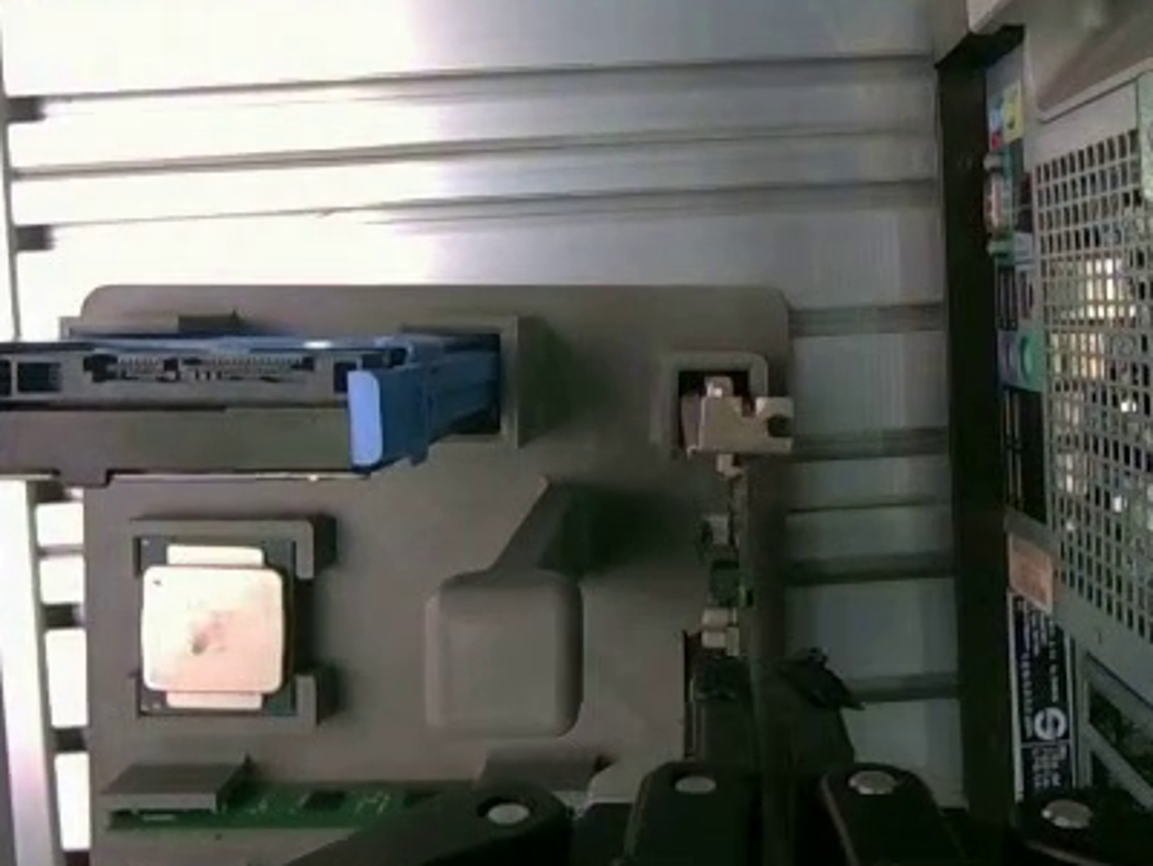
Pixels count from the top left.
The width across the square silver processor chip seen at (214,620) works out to 4.3 centimeters.
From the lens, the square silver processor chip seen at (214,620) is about 33.6 centimeters away.
